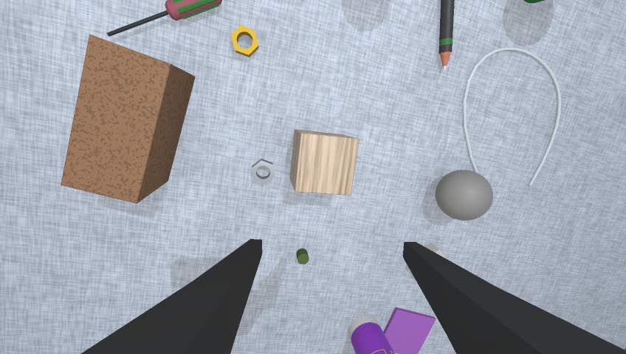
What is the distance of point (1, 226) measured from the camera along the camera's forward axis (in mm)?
300

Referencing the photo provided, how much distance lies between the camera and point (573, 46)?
1.221 ft

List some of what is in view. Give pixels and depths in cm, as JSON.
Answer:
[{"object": "ball", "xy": [463, 195], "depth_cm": 32.7}, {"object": "block", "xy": [323, 162], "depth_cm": 28.4}, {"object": "screwdriver", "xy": [175, 12], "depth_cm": 26.8}, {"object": "marker", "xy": [446, 30], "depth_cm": 32.3}, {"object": "cap", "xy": [302, 256], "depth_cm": 35.7}, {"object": "nut", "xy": [260, 178], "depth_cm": 32.7}]

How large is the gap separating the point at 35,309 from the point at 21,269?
0.054 metres

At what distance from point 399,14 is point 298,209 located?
0.881 feet

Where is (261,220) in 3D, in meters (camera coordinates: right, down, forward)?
(-0.067, 0.057, 0.352)

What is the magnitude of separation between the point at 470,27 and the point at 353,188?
250 millimetres

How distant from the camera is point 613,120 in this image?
0.413m

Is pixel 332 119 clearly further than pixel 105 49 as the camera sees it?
Yes

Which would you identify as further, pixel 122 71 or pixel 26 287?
pixel 26 287

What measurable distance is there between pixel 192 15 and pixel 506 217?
19.78 inches

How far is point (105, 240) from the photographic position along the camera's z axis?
323 millimetres

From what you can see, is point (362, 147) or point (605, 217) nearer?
point (362, 147)

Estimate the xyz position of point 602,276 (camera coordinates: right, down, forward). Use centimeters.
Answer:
(52.1, 18.0, 48.8)

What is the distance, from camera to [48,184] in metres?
0.299

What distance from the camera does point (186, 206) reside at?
1.085 ft

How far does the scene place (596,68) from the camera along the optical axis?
0.387 m

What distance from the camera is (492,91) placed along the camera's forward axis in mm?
366
